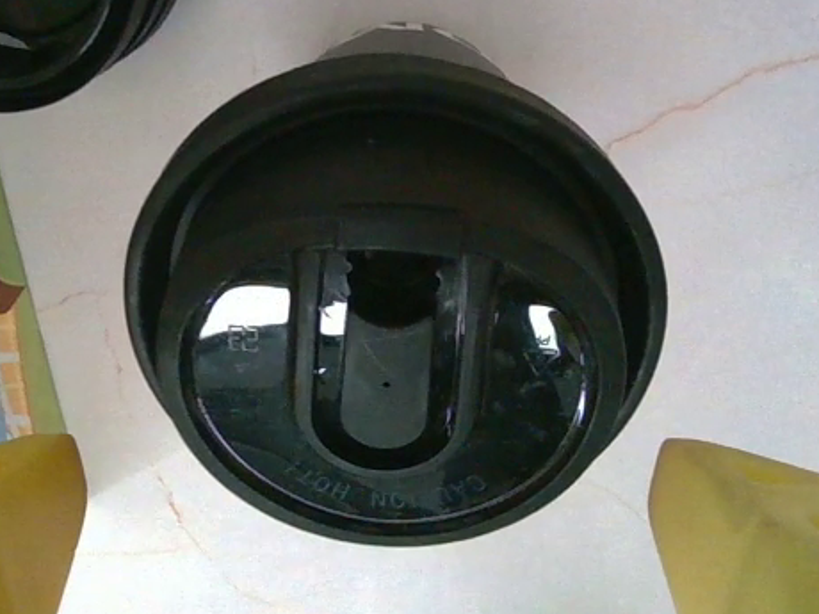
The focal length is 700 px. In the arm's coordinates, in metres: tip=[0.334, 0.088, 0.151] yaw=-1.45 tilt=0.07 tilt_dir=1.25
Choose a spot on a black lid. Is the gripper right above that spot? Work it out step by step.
Black lid: at (394, 282)
Spot straight below the gripper: (372, 416)
Gap right in the image ≈ 0.003 m
Gap up in the image ≈ 0.023 m
Image right, in the arm's axes = (cos(yaw), sin(yaw)) = (cos(-1.45), sin(-1.45)) = (0.121, -0.993)
Image up, in the arm's axes = (-sin(yaw), cos(yaw)) = (0.993, 0.121)
Move = gap right × image right + gap up × image up = 0.003 × (0.121, -0.993) + 0.023 × (0.993, 0.121) = (0.023, 0.000) m
Goal = tip + move = (0.334, 0.088) + (0.023, 0.000) = (0.357, 0.088) m
Length of the move = √(0.023² + 0.000²) = 0.023 m
Lined up (within 0.02 m)? 0.023 ≥ 0.02, so no
